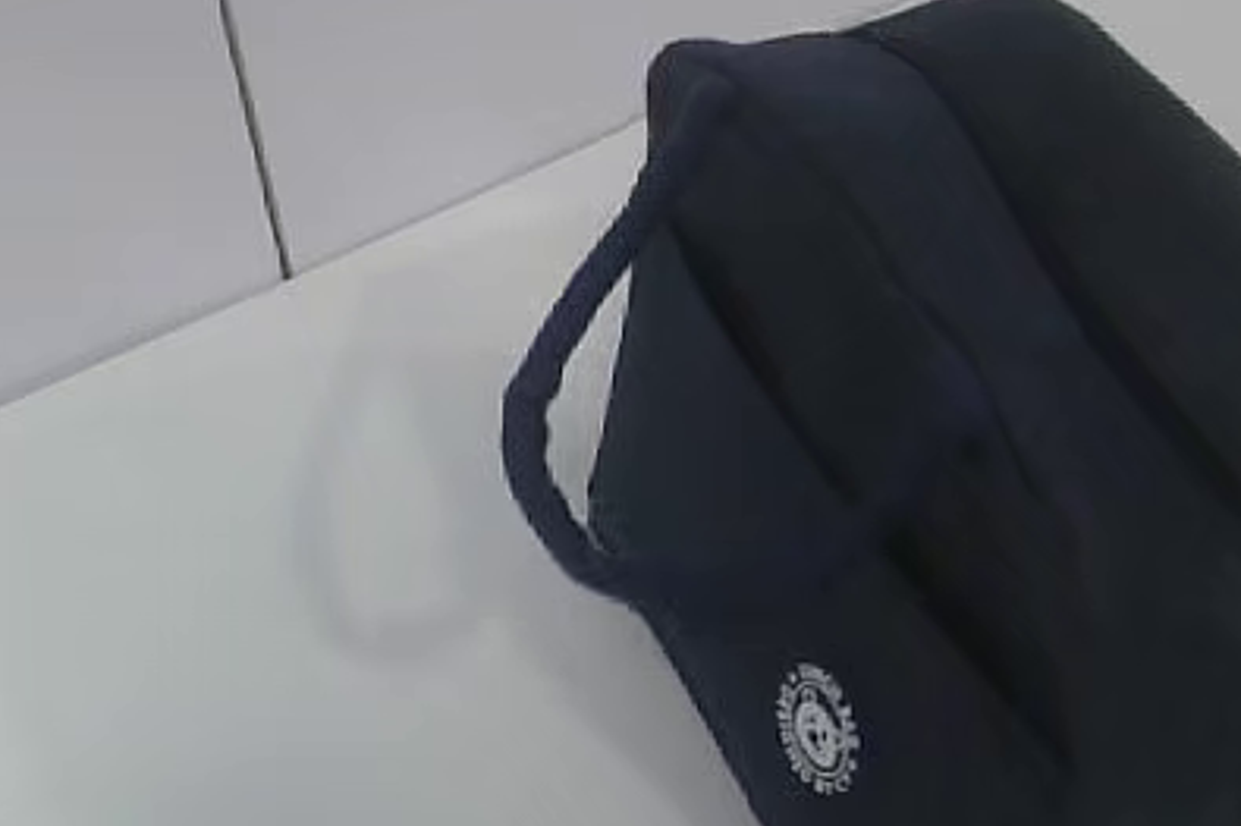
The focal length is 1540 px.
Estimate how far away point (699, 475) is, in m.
0.393
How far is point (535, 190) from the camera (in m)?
0.632
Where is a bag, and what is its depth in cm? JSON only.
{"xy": [1038, 494], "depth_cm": 28.8}
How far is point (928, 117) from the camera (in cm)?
32.9
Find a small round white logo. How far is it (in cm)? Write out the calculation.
Position in the image: (815, 720)
Opposite edges: (796, 666), (839, 794)
Size in pixels = sqrt((839 - 796)^2 + (794 - 666)^2) = 135 px
Physical size: about 3.4 cm
Distance = focal length * physical size / size in pixels = 1540 * 3.4 / 135 = 38.8 cm
